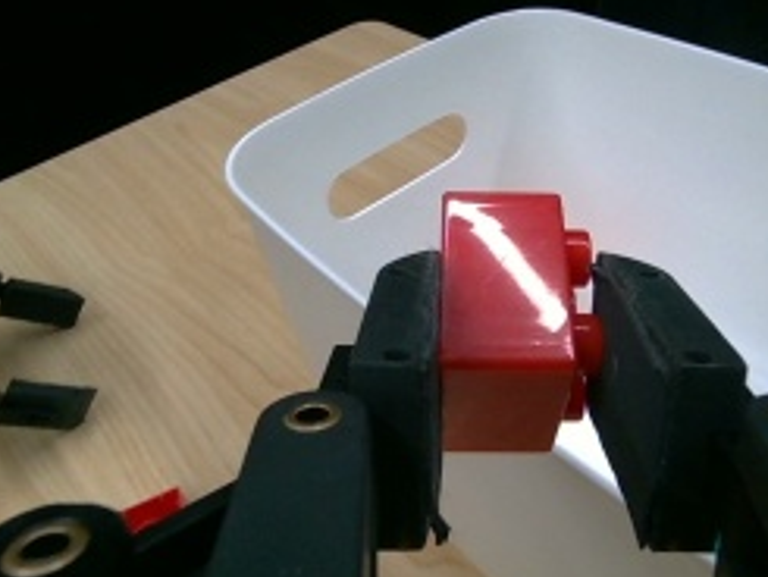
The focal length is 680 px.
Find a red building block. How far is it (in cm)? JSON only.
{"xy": [521, 343], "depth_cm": 9.6}
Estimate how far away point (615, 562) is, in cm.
16.0
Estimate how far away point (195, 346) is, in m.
0.384
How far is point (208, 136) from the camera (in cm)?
55.1
